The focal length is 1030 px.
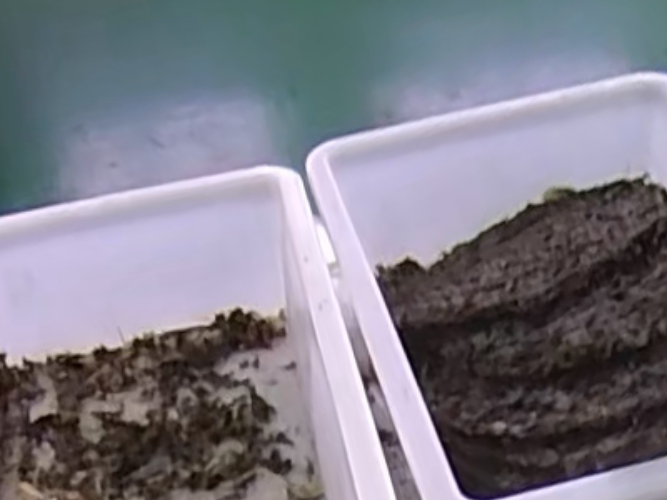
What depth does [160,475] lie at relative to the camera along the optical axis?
63.5cm

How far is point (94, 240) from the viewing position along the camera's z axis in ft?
2.395

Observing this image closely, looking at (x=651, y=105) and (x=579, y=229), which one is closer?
(x=579, y=229)

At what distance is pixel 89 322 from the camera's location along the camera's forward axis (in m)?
0.754

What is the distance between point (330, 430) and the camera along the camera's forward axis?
0.664 meters

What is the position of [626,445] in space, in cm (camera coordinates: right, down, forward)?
(13.8, 9.3, 48.2)

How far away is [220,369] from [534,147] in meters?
0.283

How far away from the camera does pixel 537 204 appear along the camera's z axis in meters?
0.787

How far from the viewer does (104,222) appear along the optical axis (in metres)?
0.728

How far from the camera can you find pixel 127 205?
732mm

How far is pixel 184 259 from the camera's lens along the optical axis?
2.444ft

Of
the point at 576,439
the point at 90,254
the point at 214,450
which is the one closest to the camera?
the point at 576,439

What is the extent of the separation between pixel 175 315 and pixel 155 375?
52 mm

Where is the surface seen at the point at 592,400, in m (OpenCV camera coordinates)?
(0.131, 0.076, 0.516)

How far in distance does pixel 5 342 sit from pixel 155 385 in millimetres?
119

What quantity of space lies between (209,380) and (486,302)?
20.5 cm

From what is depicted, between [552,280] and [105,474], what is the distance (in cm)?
29.7

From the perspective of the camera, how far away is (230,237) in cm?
74.0

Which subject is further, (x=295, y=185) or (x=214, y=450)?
(x=295, y=185)

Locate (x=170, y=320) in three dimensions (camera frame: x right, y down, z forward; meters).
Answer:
(-0.118, 0.052, 0.758)

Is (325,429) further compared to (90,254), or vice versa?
(90,254)

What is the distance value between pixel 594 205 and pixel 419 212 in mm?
136

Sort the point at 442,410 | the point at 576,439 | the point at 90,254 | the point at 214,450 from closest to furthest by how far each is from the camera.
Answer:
the point at 576,439, the point at 442,410, the point at 214,450, the point at 90,254
